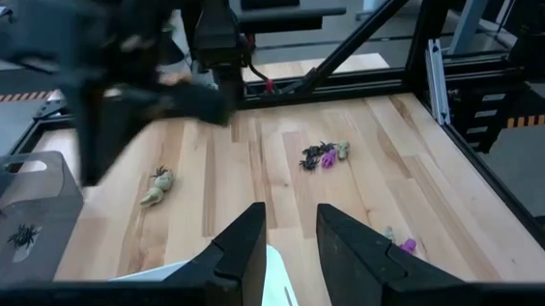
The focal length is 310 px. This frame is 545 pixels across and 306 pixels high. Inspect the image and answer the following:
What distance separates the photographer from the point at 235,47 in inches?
20.27

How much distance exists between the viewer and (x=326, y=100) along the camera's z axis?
0.614 m

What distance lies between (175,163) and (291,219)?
0.215 m

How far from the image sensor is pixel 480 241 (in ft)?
1.240

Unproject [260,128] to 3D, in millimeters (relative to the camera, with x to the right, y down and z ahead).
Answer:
(-22, -43, 560)

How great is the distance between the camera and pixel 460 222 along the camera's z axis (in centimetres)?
39.9

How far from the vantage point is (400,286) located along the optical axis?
0.184 feet

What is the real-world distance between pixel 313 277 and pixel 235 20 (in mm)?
409

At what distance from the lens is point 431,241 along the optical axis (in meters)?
0.380

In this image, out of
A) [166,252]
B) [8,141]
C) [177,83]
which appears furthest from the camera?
[8,141]

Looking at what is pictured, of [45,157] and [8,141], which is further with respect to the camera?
[8,141]

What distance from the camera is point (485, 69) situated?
65.3 centimetres

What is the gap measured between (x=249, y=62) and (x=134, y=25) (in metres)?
0.369

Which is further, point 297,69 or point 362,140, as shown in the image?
point 297,69

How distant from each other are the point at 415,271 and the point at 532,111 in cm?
238.5

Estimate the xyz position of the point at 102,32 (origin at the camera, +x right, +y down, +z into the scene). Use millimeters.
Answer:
(-95, -68, 174)

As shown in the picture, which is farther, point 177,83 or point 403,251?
point 177,83

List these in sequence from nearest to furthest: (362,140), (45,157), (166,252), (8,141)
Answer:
(166,252)
(45,157)
(362,140)
(8,141)

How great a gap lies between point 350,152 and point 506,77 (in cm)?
38.7

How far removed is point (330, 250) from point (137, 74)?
204mm

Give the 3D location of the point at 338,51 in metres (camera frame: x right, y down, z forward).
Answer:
(0.116, -0.178, 0.559)

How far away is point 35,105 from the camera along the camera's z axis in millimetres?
2241

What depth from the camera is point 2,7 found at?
3.344 meters
